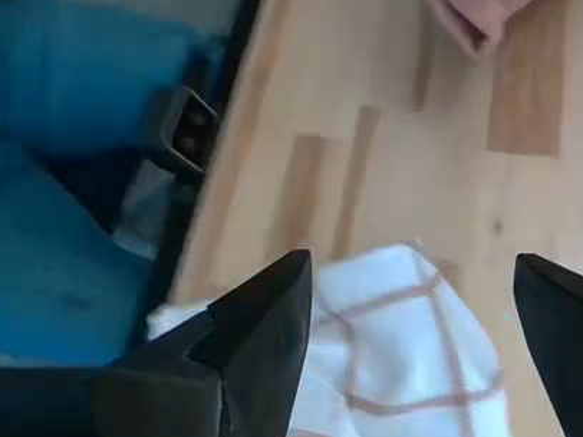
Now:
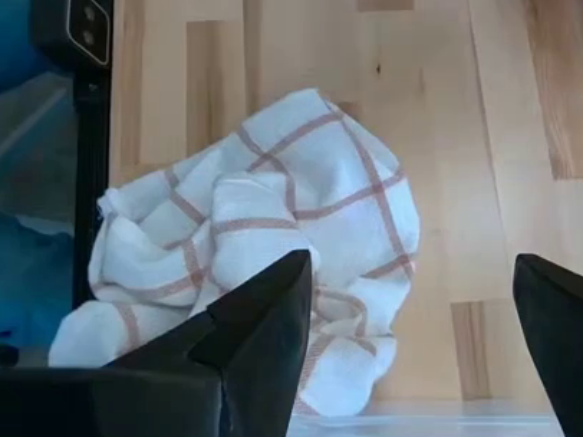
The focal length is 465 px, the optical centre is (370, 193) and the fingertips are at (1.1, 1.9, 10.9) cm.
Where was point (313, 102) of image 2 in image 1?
[403, 267]
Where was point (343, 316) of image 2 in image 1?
out of view
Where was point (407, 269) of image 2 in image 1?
out of view
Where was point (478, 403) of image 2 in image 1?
out of view
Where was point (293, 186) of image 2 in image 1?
[356, 363]
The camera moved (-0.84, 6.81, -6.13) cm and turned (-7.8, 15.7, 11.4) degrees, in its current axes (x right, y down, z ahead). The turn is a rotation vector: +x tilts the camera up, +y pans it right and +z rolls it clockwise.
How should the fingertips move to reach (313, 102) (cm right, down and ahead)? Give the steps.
Match in image 1: (403, 267)
Lens distortion: small
Corrected for the turn = (403, 267) rotated by (7.8, -15.7, -11.4) degrees = (283, 209)
Shift in y = 209 − 102 = 107 px
Pixels from centre = 209 − 193 = 16 px
Depth = (focal length × move down − pixels from centre × move ahead) ÷ shift = (465 × 6.81 − 16 × (-6.13)) ÷ 107 = (3166.65 − (-98.08)) ÷ 107 = 3264.73 ÷ 107 = 30.5 cm
Right of the camera = (x − centre x) × depth ÷ focal length = (313 − 370) × 30.5 ÷ 465 = -3.7 cm
Down from the camera = (y − centre y) × depth ÷ focal length = (102 − 193) × 30.5 ÷ 465 = -6.0 cm
Offset = (right, down, depth) − fingertips = (-3.7, -6.0, 30.5) − (1.1, 1.9, 10.9) = (-4.8, -7.9, 19.6) cm
Between the fingers? no
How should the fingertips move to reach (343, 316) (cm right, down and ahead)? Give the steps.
Match in image 1: out of view, so can't triangulate
Estimated depth ≈ 28.0 cm
Right of the camera = (x − centre x) × depth ÷ focal length = (343 − 370) × 28.0 ÷ 465 = -1.6 cm
Down from the camera = (y − centre y) × depth ÷ focal length = (316 − 193) × 28.0 ÷ 465 = 7.4 cm
Offset = (right, down, depth) − fingertips = (-1.6, 7.4, 28.0) − (1.1, 1.9, 10.9) = (-2.7, 5.5, 17.1) cm
Between the fingers? no
